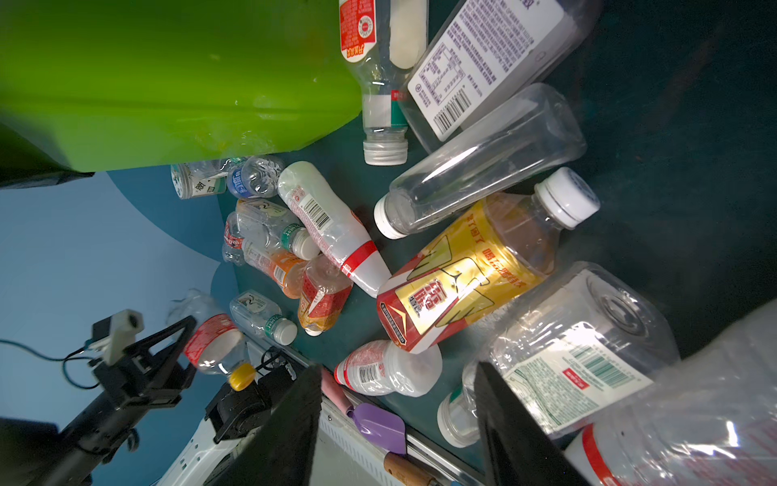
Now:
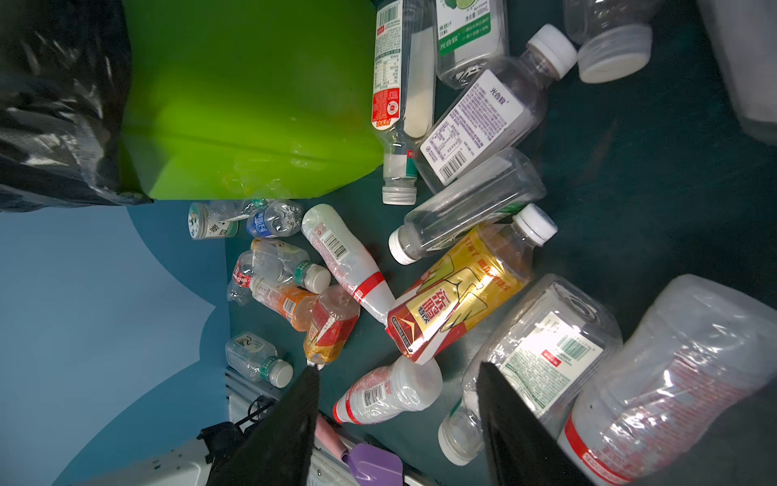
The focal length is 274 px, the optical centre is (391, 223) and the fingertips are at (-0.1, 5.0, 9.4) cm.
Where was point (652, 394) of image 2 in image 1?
[716, 448]
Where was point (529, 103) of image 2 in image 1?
[574, 5]
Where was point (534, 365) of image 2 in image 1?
[552, 381]
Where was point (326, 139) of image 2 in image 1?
[288, 83]
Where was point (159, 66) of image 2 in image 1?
out of view
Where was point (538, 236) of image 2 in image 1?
[569, 216]
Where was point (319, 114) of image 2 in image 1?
[272, 44]
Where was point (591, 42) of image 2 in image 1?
out of view
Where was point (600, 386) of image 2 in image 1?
[639, 414]
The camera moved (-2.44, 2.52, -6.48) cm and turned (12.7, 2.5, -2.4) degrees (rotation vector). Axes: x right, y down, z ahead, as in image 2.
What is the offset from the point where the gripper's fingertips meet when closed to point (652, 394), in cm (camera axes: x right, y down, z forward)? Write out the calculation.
Match in image 1: (716, 448)
Lens distortion: small
With the camera's turn undone = (716, 448) rotated by (-12.7, -2.5, 2.4) degrees = (752, 574)
Shift in y = 574 − 394 = 180 px
Pixels from centre = 574 − 223 = 351 px
Depth = (focal length × move down − pixels from centre × move ahead) ÷ shift = (274 × 2.52 − 351 × (-6.48)) ÷ 180 = (690.48 − (-2274.48)) ÷ 180 = 2964.96 ÷ 180 = 16.5 cm
Right of the camera ≈ 15.7 cm
Down from the camera ≈ 9.8 cm
From the fingertips = (right, down, depth) − fingertips = (15.7, 9.8, 16.5) − (-0.1, 5.0, 9.4) = (15.8, 4.8, 7.1) cm
Between the fingers? no
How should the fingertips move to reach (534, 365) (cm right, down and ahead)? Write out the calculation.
Match in image 1: (552, 381)
Lens distortion: small
With the camera's turn undone = (552, 381) rotated by (-12.7, -2.5, 2.4) degrees = (554, 477)
Shift in y = 477 − 365 = 112 px
Pixels from centre = 477 − 223 = 254 px
Depth = (focal length × move down − pixels from centre × move ahead) ÷ shift = (274 × 2.52 − 254 × (-6.48)) ÷ 112 = (690.48 − (-1645.92)) ÷ 112 = 2336.4 ÷ 112 = 20.9 cm
Right of the camera ≈ 11.0 cm
Down from the camera ≈ 10.2 cm
From the fingertips = (right, down, depth) − fingertips = (11.0, 10.2, 20.9) − (-0.1, 5.0, 9.4) = (11.1, 5.2, 11.5) cm
Between the fingers? no
